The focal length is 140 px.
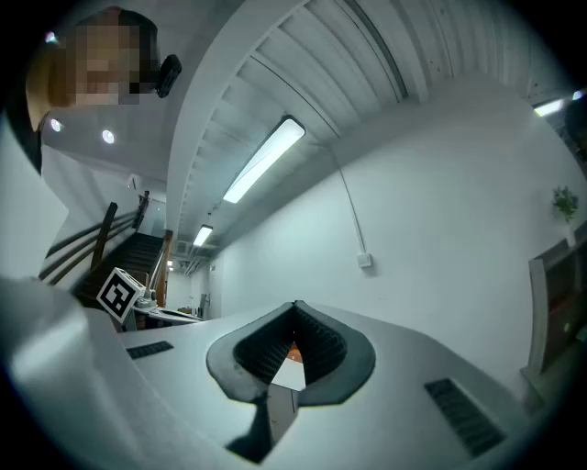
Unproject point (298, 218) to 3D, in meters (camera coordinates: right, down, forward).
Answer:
(0.060, -0.180, 1.471)

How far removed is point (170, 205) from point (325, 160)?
224.7cm

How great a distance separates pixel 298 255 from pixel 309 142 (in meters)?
1.21

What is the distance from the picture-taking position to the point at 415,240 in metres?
0.68

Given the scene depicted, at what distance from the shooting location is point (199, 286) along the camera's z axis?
13.821ft

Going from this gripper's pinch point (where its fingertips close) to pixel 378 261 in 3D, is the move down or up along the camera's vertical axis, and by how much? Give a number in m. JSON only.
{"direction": "down", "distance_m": 0.120}

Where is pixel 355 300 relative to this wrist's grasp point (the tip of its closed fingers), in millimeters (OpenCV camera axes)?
(441, 404, 757)

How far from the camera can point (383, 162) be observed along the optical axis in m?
0.89

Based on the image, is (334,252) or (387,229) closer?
(387,229)

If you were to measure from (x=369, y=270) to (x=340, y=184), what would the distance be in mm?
756

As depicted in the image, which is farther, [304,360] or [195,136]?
[195,136]

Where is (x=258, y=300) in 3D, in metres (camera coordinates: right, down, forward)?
(-0.457, 0.865, 1.695)

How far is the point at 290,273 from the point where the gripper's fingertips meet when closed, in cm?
132.1

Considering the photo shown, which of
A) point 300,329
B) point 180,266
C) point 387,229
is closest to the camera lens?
point 300,329

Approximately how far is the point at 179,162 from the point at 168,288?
4968 mm

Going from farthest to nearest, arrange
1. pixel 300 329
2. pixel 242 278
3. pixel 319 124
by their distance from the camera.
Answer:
pixel 242 278
pixel 319 124
pixel 300 329

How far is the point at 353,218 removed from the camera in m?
1.01

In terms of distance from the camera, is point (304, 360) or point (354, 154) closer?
point (304, 360)

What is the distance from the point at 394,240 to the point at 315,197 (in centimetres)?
82.0

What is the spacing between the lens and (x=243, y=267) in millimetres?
2158

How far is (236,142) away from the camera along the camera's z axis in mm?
1247

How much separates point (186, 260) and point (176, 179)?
3.60 metres

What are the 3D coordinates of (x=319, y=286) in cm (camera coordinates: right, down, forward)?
(22.2, 43.3, 110.1)

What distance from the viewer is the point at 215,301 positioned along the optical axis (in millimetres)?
2902

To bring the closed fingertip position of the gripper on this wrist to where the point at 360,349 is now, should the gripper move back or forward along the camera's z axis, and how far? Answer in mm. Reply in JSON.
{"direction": "back", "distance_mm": 57}

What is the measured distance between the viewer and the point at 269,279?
1614 mm

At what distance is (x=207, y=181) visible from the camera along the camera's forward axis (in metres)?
1.68
